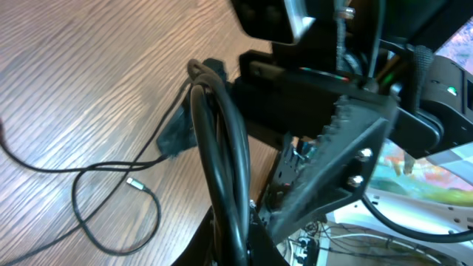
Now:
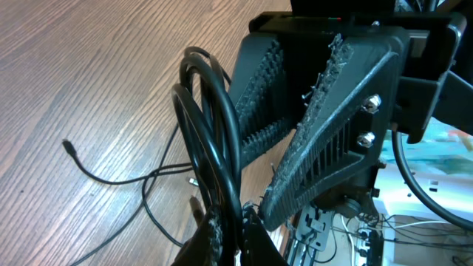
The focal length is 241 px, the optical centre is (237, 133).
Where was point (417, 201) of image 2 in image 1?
[363, 212]
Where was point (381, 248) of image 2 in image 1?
[316, 256]
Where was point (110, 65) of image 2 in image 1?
[82, 40]
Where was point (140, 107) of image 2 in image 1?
[110, 90]
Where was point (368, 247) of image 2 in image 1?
[305, 255]
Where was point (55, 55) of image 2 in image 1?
[17, 15]
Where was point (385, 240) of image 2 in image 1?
[321, 248]
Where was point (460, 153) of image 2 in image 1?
[391, 176]
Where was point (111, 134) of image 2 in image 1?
[73, 113]
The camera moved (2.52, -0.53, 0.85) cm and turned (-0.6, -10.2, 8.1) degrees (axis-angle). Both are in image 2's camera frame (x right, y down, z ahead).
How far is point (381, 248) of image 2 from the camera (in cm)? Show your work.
In image 1: (316, 256)
Lens distortion: small
With the camera's turn undone = (316, 256) rotated by (0.6, 10.2, -8.1) degrees = (385, 247)
Parallax in x = 385 - 381 = 4 px, too small to triangulate
Estimated depth ≈ 142.4 cm
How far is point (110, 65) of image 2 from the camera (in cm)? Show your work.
In image 1: (82, 40)
Lens distortion: small
With the camera's turn undone = (82, 40) rotated by (0.6, 10.2, -8.1) degrees = (126, 64)
Parallax in x = 126 - 110 = 16 px
Pixels from centre = 126 - 237 = -111 px
Depth = (focal length × move right - pixels from centre × move ahead) / parallax = (241 × 2.52 - (-111) × 0.85) / 16 = (607.32 - (-94.35)) / 16 = 701.67 / 16 = 43.9 cm
